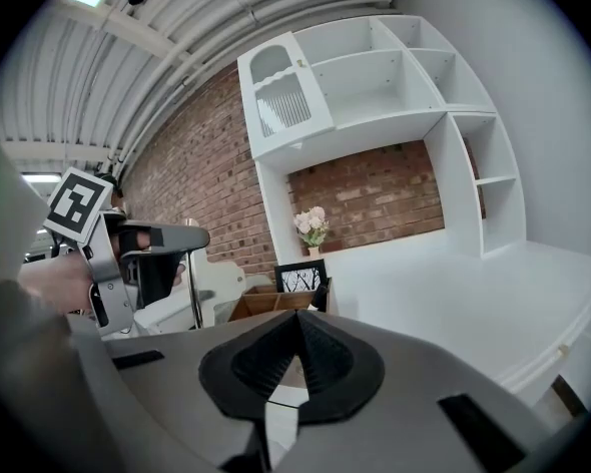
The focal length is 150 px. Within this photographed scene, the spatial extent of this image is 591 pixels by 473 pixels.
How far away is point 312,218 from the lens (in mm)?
554

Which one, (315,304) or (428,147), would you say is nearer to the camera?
(315,304)

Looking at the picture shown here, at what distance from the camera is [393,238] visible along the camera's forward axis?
665 mm

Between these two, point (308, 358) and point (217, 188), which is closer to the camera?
point (308, 358)

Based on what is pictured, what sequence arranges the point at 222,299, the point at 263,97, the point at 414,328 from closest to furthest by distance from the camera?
the point at 222,299 → the point at 263,97 → the point at 414,328

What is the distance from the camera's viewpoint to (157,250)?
0.412 feet

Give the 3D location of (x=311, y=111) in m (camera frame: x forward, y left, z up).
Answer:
(0.411, -0.050, 0.409)

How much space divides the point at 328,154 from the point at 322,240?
1.203 feet

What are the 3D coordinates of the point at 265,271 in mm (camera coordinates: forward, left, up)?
(927, 185, -217)

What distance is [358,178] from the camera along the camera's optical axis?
2.247ft

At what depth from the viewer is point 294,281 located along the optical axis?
31.3 cm

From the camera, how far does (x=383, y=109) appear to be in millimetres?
531

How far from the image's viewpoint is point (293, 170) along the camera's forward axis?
700mm

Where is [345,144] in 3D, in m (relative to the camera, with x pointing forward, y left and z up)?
(0.520, -0.192, 0.358)

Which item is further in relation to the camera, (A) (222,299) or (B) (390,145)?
(B) (390,145)

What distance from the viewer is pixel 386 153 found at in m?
0.622

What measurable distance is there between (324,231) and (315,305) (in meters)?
0.387

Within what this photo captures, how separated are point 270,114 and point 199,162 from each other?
86.1cm

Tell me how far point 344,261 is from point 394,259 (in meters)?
0.222

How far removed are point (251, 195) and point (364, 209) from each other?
64.4 cm

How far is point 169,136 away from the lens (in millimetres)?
1139

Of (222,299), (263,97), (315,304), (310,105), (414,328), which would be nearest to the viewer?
(222,299)

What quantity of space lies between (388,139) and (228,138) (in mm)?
971
